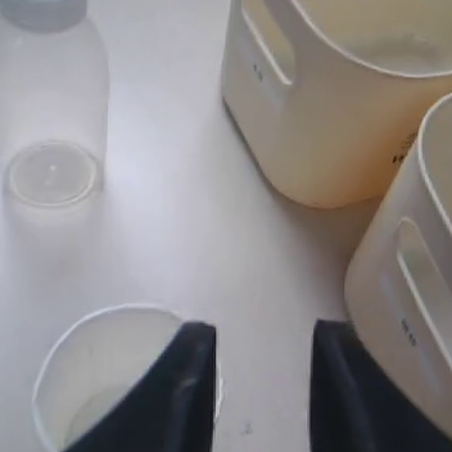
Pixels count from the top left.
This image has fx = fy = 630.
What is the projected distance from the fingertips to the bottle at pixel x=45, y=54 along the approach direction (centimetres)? approx. 19.2cm
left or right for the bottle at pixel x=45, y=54 left
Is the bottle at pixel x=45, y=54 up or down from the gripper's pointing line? up
